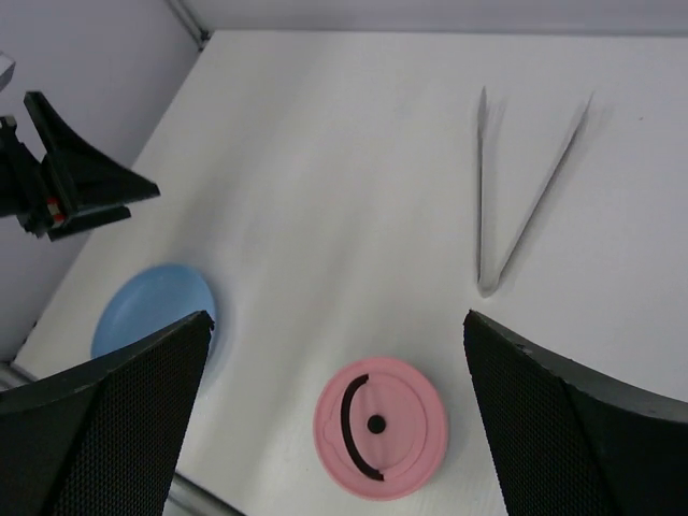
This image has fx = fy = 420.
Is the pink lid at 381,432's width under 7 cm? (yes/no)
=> no
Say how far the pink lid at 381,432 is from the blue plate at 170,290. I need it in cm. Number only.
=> 37.4
